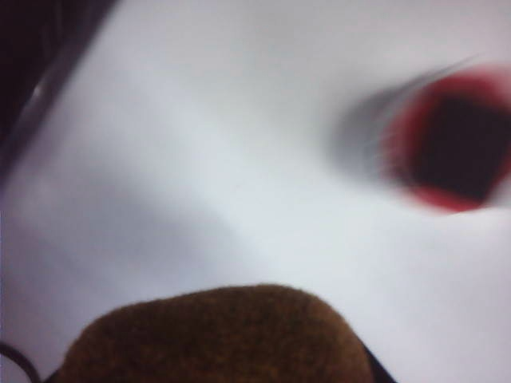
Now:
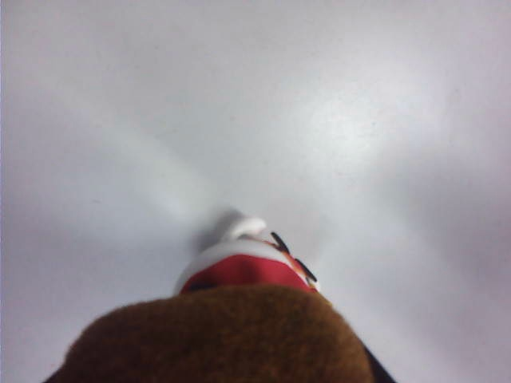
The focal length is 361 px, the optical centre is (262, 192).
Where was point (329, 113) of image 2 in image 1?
out of view
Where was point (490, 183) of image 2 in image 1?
out of view
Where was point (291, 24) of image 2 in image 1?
out of view
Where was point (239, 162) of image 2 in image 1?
[450, 31]
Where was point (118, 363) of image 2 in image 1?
on the gripper
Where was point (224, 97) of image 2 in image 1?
out of view
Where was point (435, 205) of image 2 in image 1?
out of view
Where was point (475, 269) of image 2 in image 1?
out of view
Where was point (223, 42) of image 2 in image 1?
out of view
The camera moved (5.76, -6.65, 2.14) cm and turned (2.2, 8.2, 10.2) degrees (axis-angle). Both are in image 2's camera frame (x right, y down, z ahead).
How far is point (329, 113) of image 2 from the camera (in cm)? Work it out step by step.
Same point in image 1: out of view, so can't triangulate
Depth by eye ≈ 16.1 cm
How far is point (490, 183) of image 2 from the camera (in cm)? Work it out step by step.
Same point in image 1: out of view, so can't triangulate
Depth by eye ≈ 17.5 cm
